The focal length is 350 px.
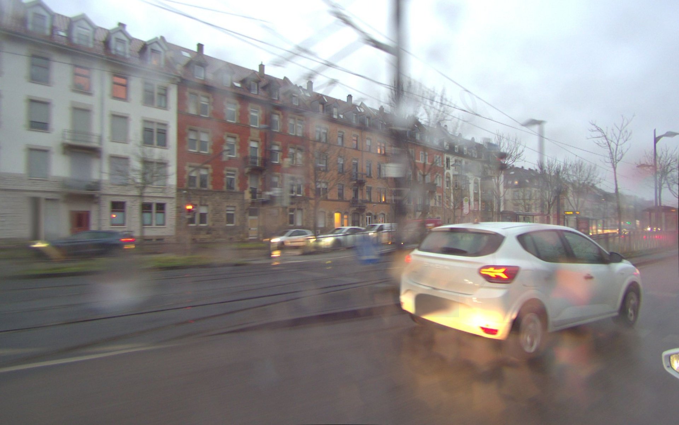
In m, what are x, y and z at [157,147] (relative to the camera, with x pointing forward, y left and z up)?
(31.88, 16.91, 5.95)

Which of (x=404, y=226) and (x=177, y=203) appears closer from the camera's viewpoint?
(x=404, y=226)

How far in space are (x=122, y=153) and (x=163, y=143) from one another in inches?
139

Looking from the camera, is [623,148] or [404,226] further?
[623,148]

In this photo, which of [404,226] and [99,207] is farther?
[99,207]

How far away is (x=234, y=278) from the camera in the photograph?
948cm

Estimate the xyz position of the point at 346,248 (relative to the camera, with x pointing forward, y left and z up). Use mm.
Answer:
(6807, -92, -625)

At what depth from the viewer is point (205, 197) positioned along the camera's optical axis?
1368 inches

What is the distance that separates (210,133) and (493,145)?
31909mm

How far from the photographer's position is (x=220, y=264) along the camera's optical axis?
1262 centimetres

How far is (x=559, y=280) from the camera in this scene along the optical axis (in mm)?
4278

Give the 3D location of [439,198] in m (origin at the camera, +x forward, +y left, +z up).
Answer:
(63.05, -17.58, 2.86)

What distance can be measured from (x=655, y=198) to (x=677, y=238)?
14.6 feet

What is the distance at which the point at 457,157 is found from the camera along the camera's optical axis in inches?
2650

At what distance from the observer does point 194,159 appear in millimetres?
34131

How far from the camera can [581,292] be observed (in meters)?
4.41

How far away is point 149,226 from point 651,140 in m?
37.0

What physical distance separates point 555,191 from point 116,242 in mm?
42572

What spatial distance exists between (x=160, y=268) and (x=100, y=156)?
23.3 m

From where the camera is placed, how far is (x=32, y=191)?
1028 inches

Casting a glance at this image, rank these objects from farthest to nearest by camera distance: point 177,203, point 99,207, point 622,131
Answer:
1. point 177,203
2. point 99,207
3. point 622,131

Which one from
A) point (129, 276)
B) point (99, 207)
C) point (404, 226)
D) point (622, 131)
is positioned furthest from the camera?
point (99, 207)

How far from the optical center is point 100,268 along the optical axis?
1058 cm
